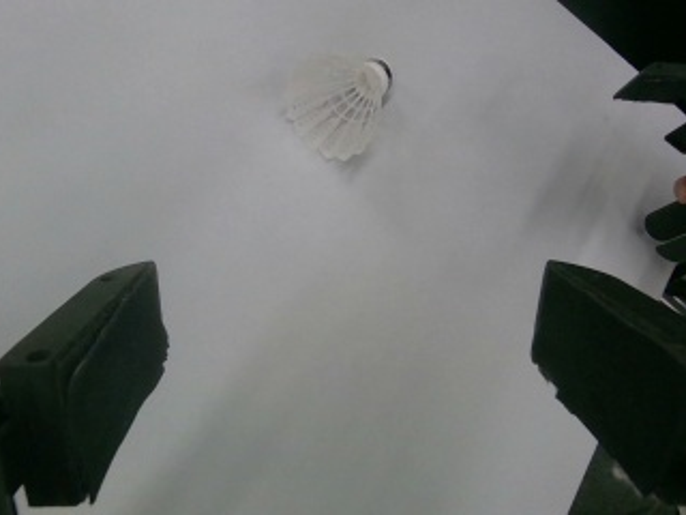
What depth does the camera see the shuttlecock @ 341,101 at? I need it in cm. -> 31.7
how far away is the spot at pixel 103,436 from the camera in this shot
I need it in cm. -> 7.0
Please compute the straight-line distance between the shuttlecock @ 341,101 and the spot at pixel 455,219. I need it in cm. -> 11.0
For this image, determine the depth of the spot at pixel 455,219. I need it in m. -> 0.318
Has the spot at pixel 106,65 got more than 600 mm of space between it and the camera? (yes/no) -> No
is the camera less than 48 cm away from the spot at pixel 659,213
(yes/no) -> Yes
